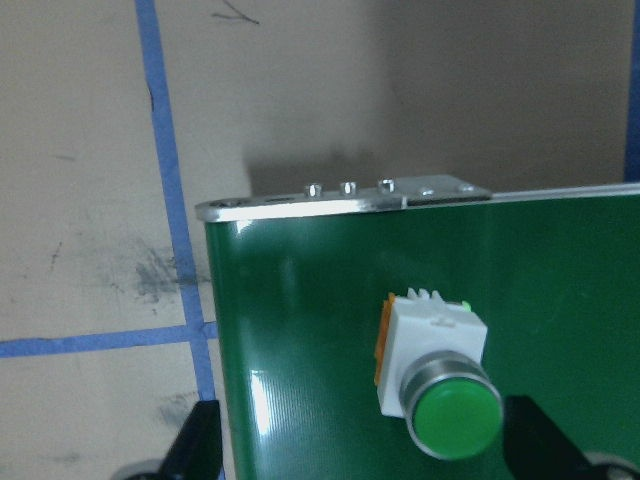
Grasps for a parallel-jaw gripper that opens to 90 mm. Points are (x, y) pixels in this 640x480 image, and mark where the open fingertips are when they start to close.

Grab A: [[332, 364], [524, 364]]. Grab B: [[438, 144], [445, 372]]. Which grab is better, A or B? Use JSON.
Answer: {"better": "A", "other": "finger_hits_object"}

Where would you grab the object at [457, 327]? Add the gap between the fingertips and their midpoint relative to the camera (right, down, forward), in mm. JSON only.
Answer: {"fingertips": [[354, 356], [502, 369]], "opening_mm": 57, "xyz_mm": [39, 48, 175]}

